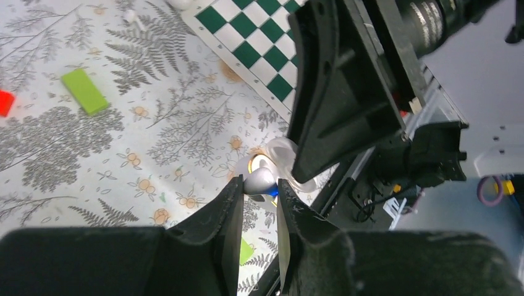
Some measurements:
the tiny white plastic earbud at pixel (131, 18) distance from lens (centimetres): 35.6
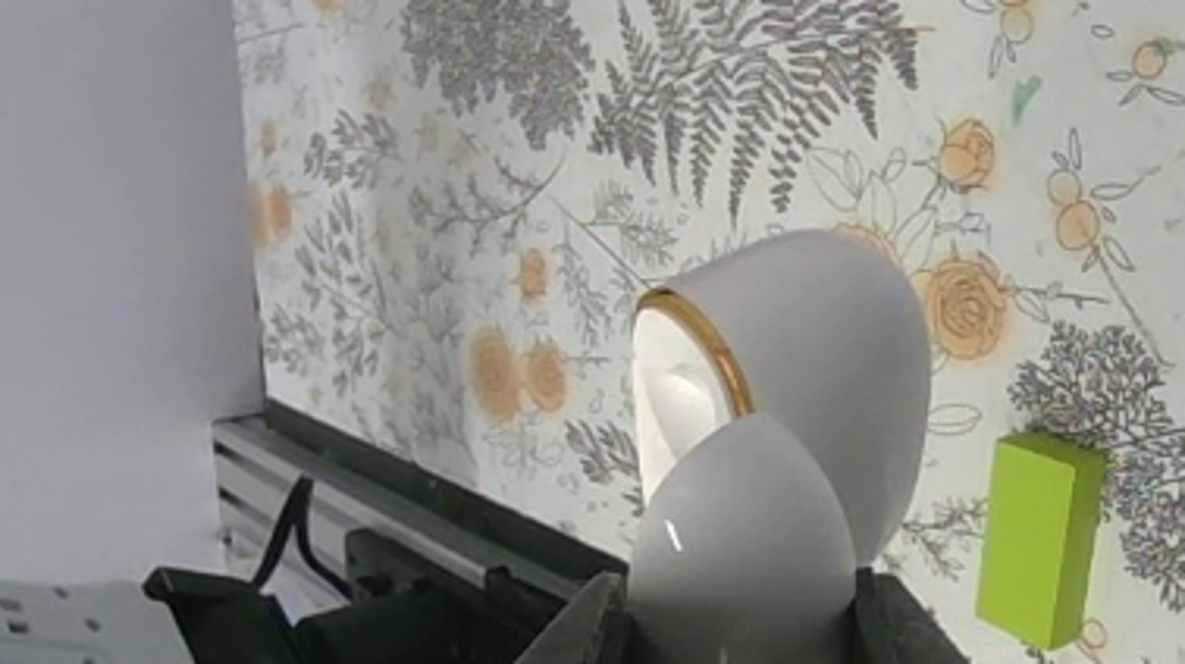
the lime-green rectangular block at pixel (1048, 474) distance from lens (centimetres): 33.0
